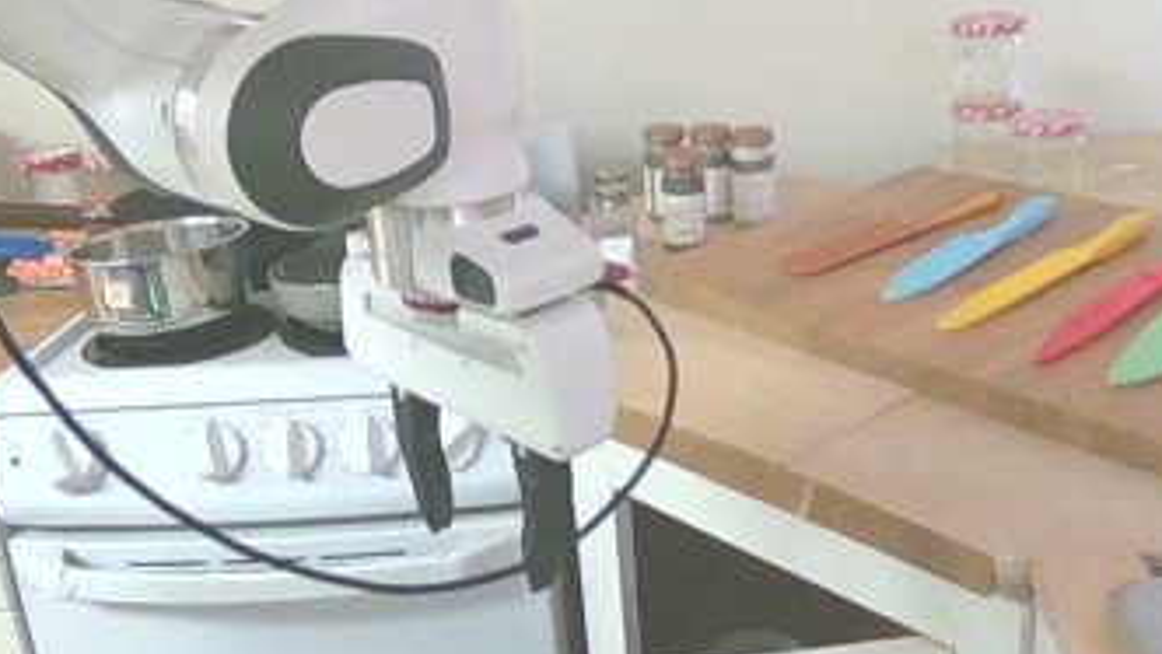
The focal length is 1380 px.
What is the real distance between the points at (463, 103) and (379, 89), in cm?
6.1
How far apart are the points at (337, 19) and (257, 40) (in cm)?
3.7
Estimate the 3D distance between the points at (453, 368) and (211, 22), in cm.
21.4
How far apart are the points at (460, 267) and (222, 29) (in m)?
0.15
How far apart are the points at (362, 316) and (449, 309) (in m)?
0.10
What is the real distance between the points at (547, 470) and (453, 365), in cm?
7.5
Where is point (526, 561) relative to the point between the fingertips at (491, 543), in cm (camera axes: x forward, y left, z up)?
-4.6, -2.3, -0.4
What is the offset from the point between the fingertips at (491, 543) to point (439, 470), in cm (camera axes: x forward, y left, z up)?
1.1, 3.2, 4.2
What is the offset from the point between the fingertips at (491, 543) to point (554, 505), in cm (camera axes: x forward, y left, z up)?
-5.2, -3.8, 2.8
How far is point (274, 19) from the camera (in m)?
0.61
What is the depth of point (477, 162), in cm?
67.4
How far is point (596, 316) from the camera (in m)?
0.68
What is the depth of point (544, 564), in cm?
76.7
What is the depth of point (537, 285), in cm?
65.8
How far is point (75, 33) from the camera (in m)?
0.63
